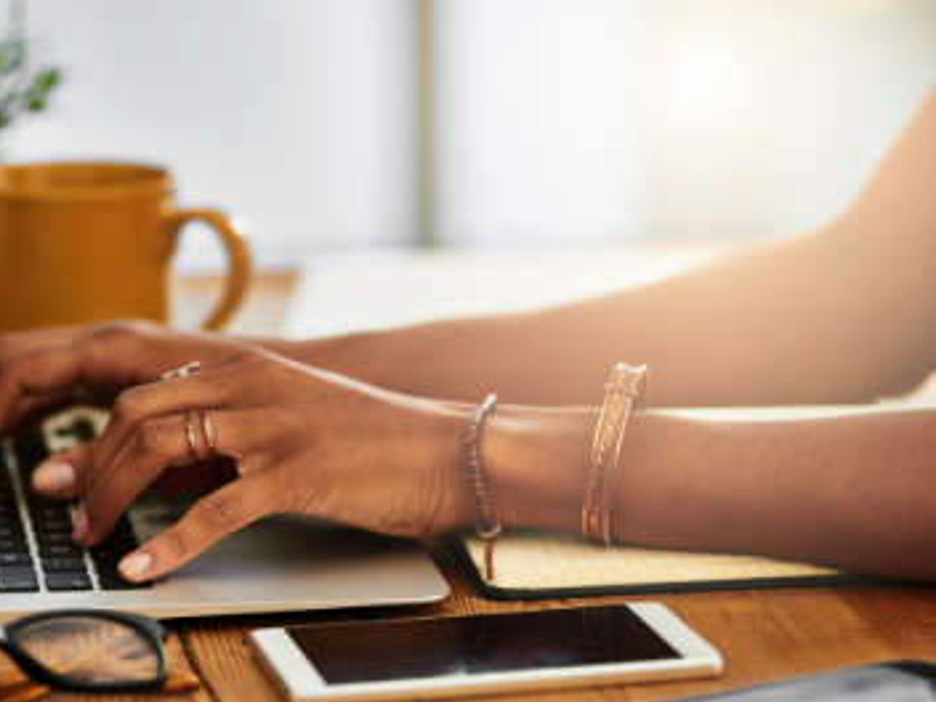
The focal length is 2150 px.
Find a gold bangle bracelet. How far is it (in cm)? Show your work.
Position in the image: (610, 445)
Opposite edges: (588, 538), (628, 365)
Size in pixels = sqrt((628 - 588)**2 + (538 - 365)**2) = 178 px
Actual size ~ 6.0 cm
Distance = focal length * actual size / size in pixels = 2150 * 6.0 / 178 = 72.5 cm
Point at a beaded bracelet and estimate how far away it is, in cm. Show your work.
Position in the image: (477, 482)
Opposite edges: (479, 405), (490, 578)
Size in pixels = sqrt((490 - 479)**2 + (578 - 405)**2) = 173 px
Actual size ~ 5.8 cm
Distance = focal length * actual size / size in pixels = 2150 * 5.8 / 173 = 72.1 cm
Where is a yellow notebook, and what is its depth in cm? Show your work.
Position in the image: (618, 567)
Opposite edges: (464, 557), (862, 578)
Size in pixels = sqrt((862 - 464)**2 + (578 - 557)**2) = 399 px
Actual size ~ 13.3 cm
Distance = focal length * actual size / size in pixels = 2150 * 13.3 / 399 = 71.7 cm
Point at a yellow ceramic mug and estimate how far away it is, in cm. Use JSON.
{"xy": [83, 245], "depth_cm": 97.2}
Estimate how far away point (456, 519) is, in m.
0.733
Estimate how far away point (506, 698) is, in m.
0.631
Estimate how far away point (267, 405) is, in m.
0.730
